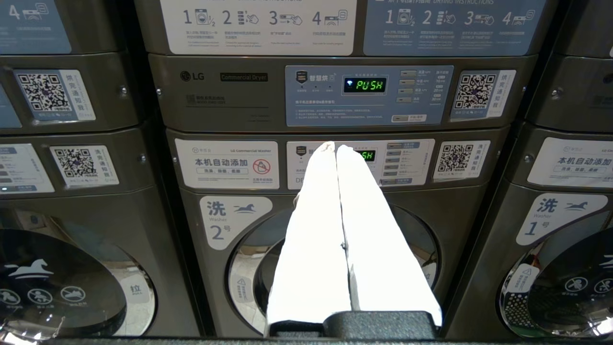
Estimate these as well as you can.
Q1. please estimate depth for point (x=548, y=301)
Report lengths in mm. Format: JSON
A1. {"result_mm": 839}

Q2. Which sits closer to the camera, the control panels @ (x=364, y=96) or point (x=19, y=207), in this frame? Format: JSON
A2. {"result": "control panels @ (x=364, y=96)"}

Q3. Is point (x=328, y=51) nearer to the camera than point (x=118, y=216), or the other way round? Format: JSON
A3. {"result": "point (x=328, y=51)"}

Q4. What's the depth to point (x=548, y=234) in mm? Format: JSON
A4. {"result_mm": 715}

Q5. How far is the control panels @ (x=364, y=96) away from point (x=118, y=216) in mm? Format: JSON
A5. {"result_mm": 557}

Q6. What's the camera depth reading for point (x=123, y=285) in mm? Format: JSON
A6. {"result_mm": 763}

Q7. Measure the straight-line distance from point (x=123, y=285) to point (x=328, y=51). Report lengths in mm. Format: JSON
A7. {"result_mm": 719}

